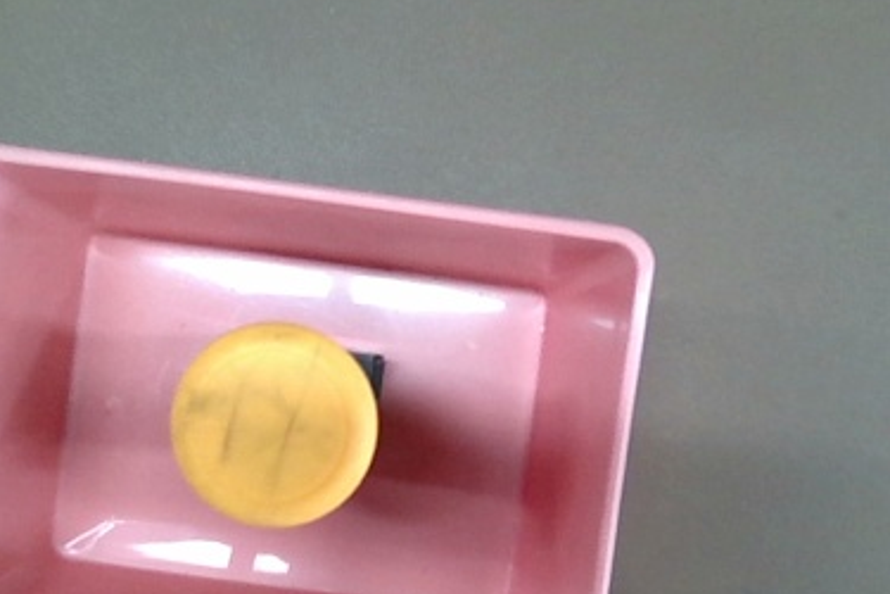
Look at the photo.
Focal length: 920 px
**Hey, how wide's the yellow button seen at column 271, row 421 in cm?**
Approximately 3.8 cm

**Estimate, in the real 3D scene, the distance from the yellow button seen at column 271, row 421 to the pink bin seen at column 587, row 488. [cm]**
Approximately 7.1 cm

**Which is nearest the camera out of the yellow button seen at column 271, row 421 and the pink bin seen at column 587, row 488?**
The yellow button

